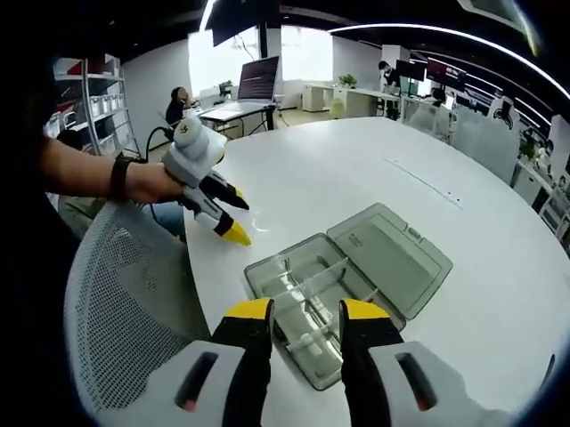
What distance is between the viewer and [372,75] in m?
4.446

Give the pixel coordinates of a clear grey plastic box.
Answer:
(303, 308)

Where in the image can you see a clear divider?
[313,278]

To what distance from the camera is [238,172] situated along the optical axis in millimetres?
491

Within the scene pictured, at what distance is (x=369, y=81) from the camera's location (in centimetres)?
456.5

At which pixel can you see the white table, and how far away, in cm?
(356, 169), 48.1 cm

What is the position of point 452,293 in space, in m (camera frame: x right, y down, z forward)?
(0.244, 0.121, 0.206)

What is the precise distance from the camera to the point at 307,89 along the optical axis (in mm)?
4093

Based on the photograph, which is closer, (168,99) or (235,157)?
(235,157)

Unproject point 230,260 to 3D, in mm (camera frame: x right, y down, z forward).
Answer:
(-108, 68, 278)

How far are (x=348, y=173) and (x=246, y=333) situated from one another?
0.458 m

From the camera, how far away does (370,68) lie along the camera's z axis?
4296 millimetres

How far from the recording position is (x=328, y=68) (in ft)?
13.327

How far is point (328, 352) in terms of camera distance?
0.174 metres

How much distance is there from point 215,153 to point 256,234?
0.157 meters

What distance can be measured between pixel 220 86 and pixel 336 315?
3090mm

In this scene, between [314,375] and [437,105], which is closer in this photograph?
[314,375]

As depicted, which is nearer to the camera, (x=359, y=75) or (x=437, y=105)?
(x=437, y=105)

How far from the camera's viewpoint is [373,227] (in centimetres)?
27.1

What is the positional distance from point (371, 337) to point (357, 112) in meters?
4.923
